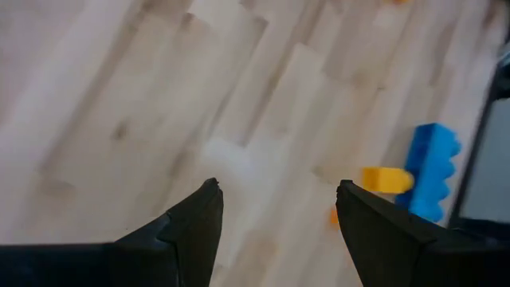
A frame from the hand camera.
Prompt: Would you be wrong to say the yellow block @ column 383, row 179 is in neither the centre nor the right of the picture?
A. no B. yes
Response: B

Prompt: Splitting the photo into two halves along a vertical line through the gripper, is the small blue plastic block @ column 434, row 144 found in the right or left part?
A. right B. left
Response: A

